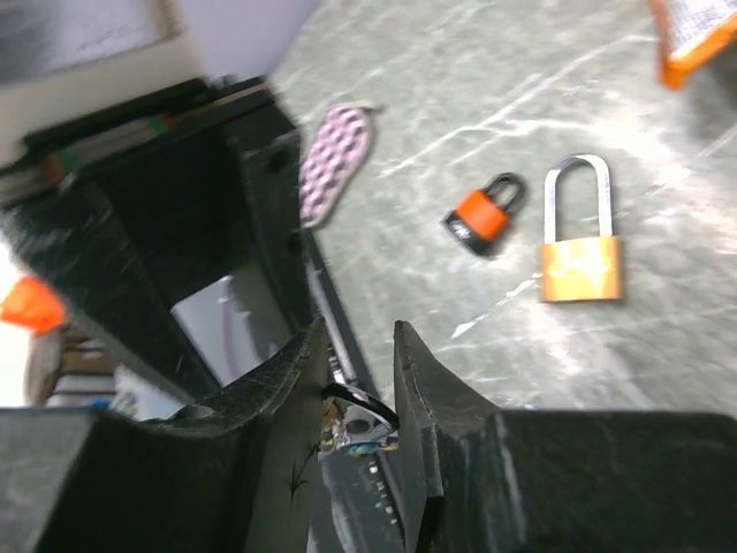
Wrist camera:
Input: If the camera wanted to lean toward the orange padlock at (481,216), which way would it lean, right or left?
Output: right
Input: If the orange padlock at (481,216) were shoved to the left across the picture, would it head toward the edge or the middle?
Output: the middle
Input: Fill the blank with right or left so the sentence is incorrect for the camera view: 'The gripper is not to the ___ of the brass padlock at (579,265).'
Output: left
